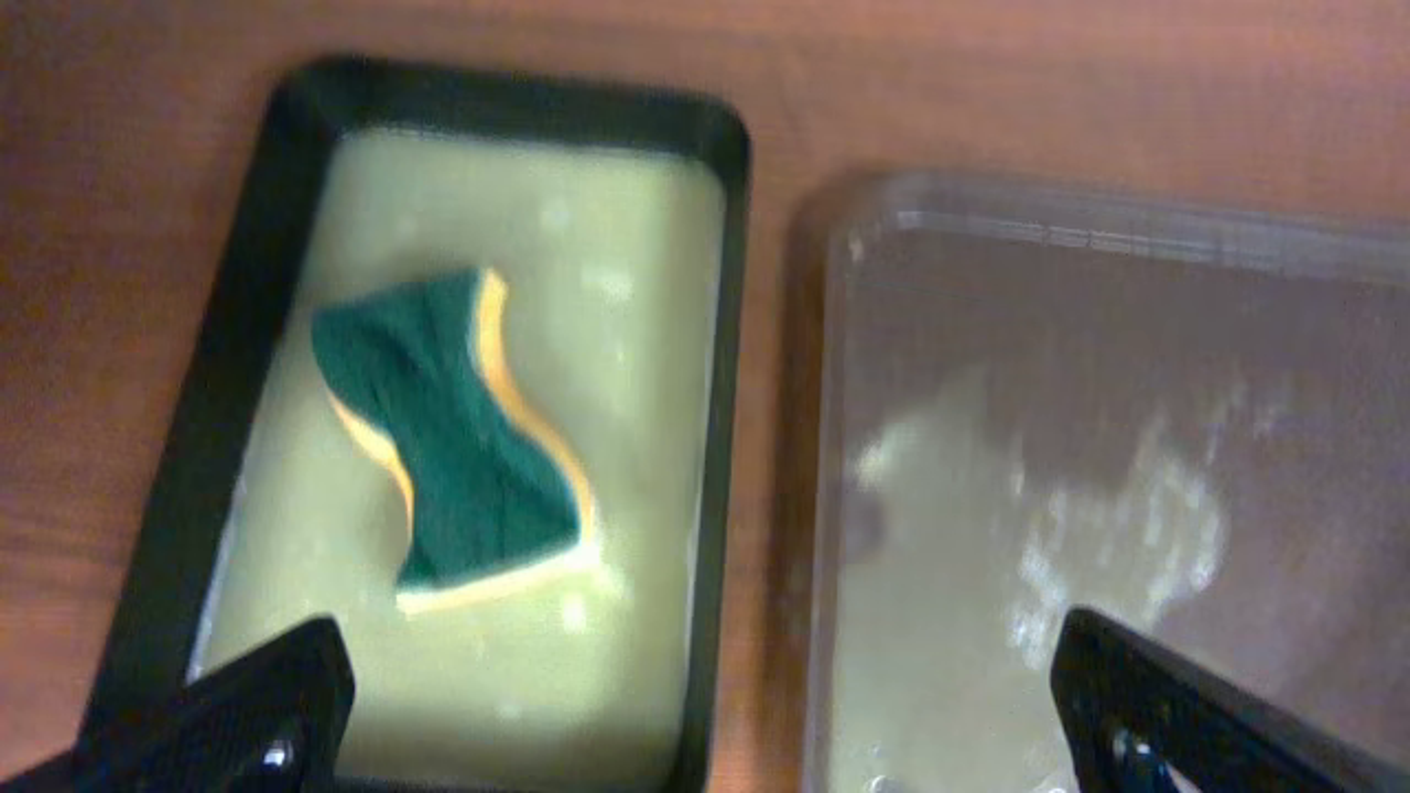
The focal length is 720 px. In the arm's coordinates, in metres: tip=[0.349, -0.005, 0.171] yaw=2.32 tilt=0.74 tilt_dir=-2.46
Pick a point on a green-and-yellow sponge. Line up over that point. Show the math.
Green-and-yellow sponge: at (450, 430)
Going straight down, the gripper lands at: (672, 624)
Error right in the image ≈ -0.079 m
Error up in the image ≈ 0.063 m
Image right, in the arm's axes = (cos(yaw), sin(yaw)) = (cos(2.32), sin(2.32)) = (-0.681, 0.732)
Image up, in the arm's axes = (-sin(yaw), cos(yaw)) = (-0.732, -0.681)
Move = error right × image right + error up × image up = -0.079 × (-0.681, 0.732) + 0.063 × (-0.732, -0.681) = (0.008, -0.101) m
Goal = tip + move = (0.349, -0.005) + (0.008, -0.101) = (0.357, -0.106) m
Length of the move = √(0.008² + (-0.101)²) = 0.101 m
Lined up already (within 0.02 m)? 0.101 ≥ 0.02, so no
